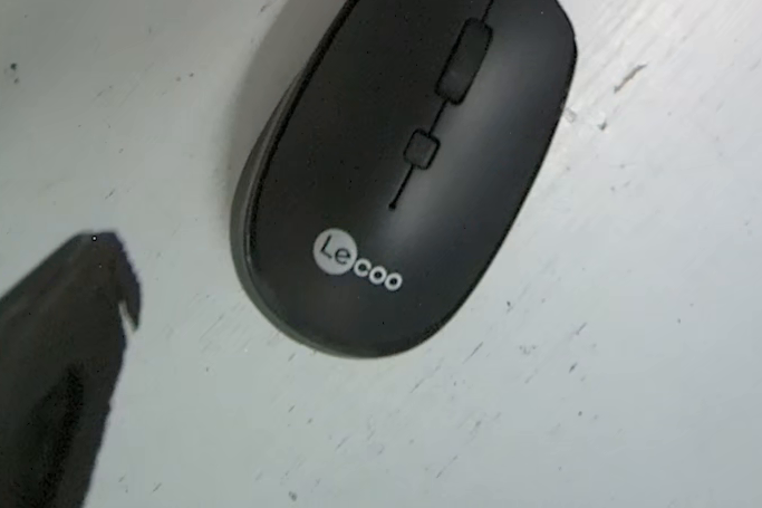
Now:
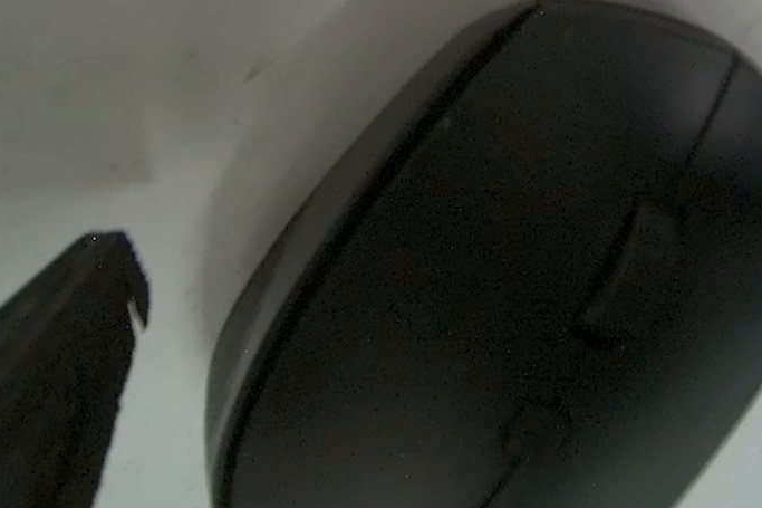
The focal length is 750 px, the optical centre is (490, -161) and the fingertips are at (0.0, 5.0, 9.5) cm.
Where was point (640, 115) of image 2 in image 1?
out of view
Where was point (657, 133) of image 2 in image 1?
out of view
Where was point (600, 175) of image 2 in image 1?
[446, 13]
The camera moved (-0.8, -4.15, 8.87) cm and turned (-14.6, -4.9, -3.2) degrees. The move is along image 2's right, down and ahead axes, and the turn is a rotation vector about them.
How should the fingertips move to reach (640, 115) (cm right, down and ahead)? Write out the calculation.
Same point in image 1: out of view, so can't triangulate
Estimated depth ≈ 9.0 cm
Right of the camera ≈ 1.8 cm
Down from the camera ≈ 3.1 cm
Offset = (right, down, depth) − fingertips = (1.8, 3.1, 9.0) − (0.0, 5.0, 9.5) = (1.8, -1.9, -0.5) cm
Between the fingers? no
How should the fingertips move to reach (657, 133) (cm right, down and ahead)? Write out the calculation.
Same point in image 1: out of view, so can't triangulate
Estimated depth ≈ 9.1 cm
Right of the camera ≈ 2.0 cm
Down from the camera ≈ 3.3 cm
Offset = (right, down, depth) − fingertips = (2.0, 3.3, 9.1) − (0.0, 5.0, 9.5) = (2.0, -1.7, -0.4) cm
Between the fingers? maybe
